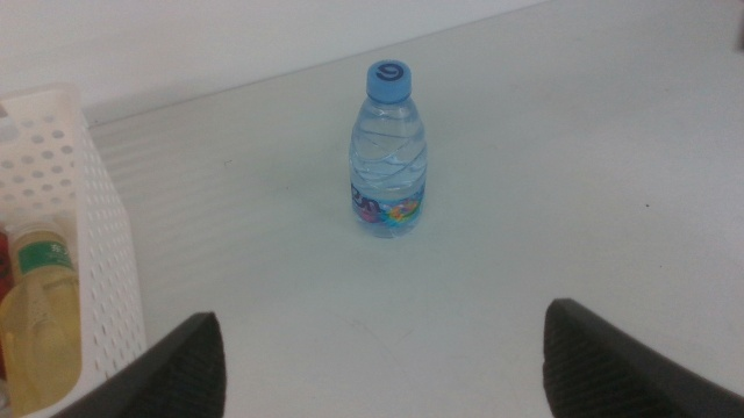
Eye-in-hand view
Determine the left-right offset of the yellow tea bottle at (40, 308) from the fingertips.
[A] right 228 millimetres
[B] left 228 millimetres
[B]
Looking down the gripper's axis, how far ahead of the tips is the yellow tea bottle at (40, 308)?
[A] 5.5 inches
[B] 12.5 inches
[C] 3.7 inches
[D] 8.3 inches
[D]
